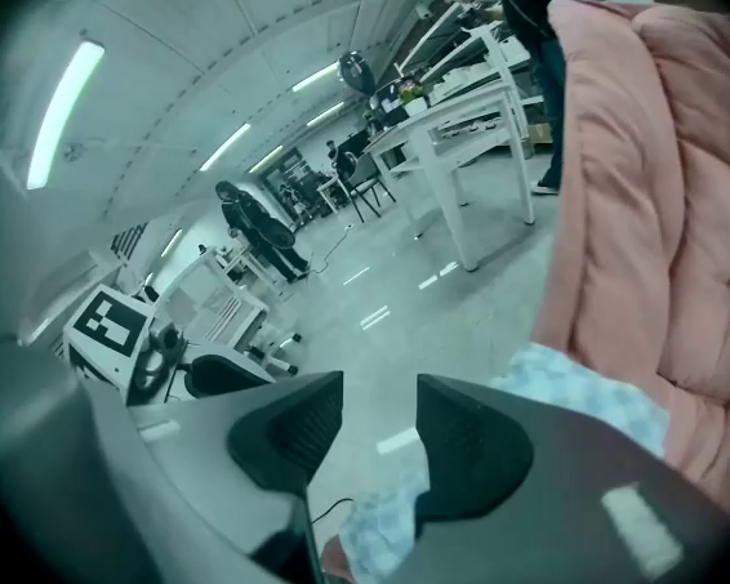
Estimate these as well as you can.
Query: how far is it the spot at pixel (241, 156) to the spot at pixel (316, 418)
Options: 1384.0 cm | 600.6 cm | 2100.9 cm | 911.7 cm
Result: 600.6 cm
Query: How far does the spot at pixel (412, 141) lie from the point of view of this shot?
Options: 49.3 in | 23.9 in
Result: 23.9 in
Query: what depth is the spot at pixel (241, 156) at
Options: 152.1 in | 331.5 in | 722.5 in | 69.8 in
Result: 152.1 in
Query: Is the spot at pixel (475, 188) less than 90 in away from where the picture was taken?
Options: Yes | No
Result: Yes
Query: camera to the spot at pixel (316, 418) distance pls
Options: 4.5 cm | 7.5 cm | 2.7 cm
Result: 7.5 cm
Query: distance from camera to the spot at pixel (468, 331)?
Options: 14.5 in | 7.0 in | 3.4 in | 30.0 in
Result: 30.0 in
